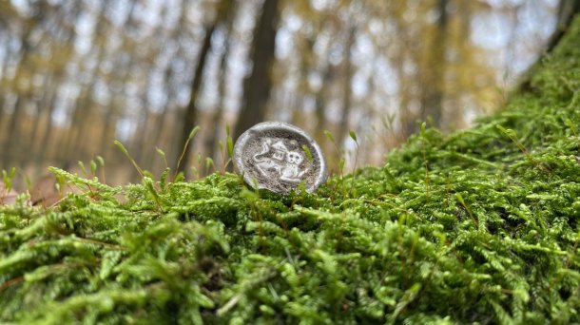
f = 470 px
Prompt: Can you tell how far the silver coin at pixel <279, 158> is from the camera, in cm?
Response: 8.7 centimeters

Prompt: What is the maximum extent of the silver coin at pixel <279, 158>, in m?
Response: 0.018 meters

